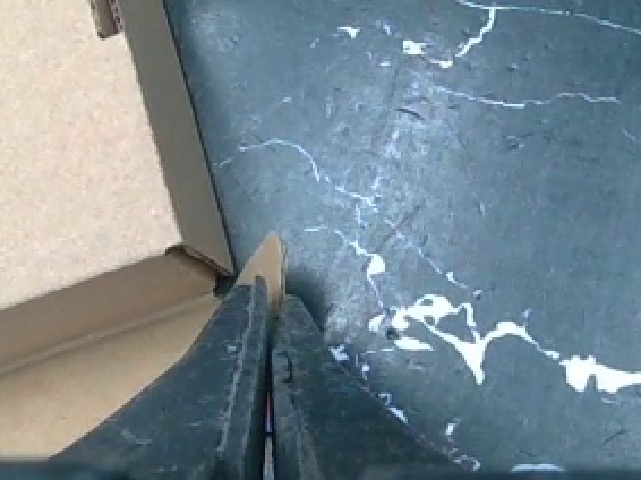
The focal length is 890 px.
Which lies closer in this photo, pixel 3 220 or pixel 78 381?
pixel 3 220

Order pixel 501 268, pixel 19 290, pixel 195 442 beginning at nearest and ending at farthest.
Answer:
pixel 195 442
pixel 19 290
pixel 501 268

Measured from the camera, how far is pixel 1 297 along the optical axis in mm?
144

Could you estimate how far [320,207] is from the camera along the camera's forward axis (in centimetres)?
17.3

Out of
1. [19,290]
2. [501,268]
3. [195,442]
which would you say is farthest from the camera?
[501,268]

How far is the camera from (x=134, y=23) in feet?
0.524

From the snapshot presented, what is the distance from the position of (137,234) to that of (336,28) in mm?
65

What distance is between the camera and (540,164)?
16.7 centimetres

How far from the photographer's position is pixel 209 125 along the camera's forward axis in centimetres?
18.0

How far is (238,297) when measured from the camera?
14.0 centimetres

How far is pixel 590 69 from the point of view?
169 millimetres

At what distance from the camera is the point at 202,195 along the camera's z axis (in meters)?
0.167

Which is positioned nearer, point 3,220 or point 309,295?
point 3,220

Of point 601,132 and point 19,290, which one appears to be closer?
point 19,290

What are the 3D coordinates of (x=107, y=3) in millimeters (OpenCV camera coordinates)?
(-38, -42, 155)

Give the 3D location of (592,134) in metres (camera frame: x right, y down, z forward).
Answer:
(0.050, -0.020, 0.167)

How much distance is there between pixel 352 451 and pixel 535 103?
4.15 inches

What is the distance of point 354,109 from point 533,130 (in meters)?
0.034

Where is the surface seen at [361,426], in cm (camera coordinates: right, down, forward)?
(0.4, 1.9, 9.0)

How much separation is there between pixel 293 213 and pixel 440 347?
38mm

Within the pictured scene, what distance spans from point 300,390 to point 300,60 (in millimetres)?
96

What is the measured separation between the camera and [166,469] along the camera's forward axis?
3.05 inches

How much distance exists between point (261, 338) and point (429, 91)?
7.1cm
